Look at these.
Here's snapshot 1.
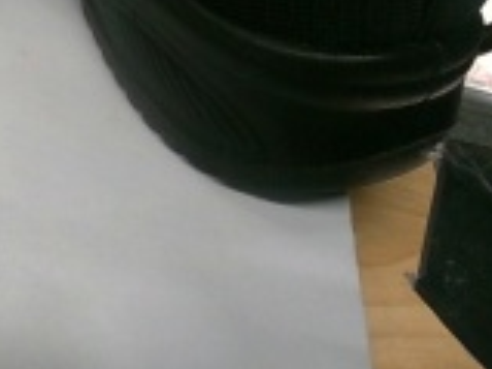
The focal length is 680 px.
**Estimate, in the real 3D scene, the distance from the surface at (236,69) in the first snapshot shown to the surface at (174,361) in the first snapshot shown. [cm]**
about 6.6 centimetres

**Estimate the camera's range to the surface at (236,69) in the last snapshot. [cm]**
about 15.6 centimetres

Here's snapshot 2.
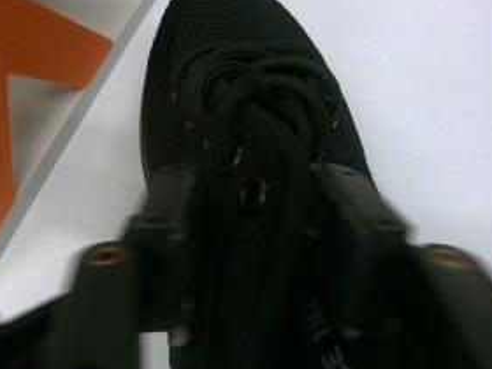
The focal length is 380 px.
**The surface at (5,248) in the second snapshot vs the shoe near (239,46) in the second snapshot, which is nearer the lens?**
the shoe near (239,46) in the second snapshot

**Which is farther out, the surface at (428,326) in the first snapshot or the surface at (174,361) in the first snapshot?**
the surface at (428,326) in the first snapshot

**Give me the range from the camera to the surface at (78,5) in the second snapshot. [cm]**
about 23.6 centimetres

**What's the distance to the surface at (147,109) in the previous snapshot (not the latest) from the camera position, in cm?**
about 18.3 centimetres

